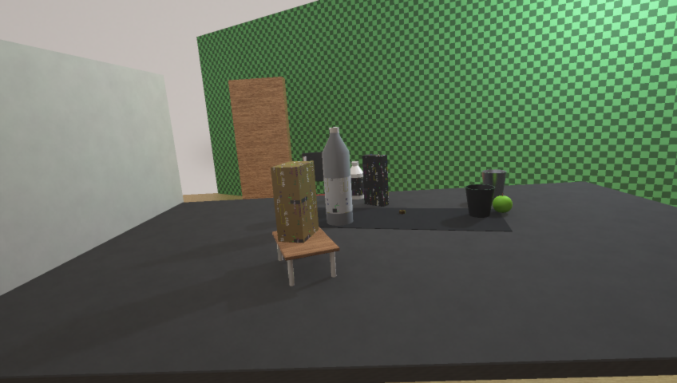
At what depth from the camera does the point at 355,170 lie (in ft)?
4.765

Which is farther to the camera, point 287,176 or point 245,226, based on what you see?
point 245,226

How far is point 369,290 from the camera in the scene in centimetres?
70.0

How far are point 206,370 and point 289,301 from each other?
0.675 ft

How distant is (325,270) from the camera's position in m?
0.807

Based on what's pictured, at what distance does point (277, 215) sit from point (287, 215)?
24mm

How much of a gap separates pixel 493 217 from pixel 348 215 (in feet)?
1.519

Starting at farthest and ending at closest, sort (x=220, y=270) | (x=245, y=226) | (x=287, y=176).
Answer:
(x=245, y=226), (x=220, y=270), (x=287, y=176)

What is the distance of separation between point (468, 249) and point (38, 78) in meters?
1.190

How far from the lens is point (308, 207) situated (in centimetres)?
80.9

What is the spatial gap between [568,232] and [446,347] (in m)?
0.642

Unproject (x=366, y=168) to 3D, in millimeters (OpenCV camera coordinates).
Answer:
(109, -88, 1341)

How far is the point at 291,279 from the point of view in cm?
73.7

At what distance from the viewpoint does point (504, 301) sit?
0.632 meters

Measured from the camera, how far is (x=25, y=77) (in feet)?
2.854

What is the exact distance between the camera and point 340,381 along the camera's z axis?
0.495 metres

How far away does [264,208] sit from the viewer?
1411 mm

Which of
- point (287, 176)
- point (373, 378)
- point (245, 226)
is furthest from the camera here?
point (245, 226)

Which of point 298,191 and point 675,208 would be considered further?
point 675,208

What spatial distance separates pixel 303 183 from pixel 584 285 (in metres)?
0.596

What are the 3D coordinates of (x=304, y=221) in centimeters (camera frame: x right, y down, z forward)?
(-7.7, 6.8, 78.7)

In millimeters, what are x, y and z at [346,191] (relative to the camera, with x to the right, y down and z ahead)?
(27, 1, 1111)
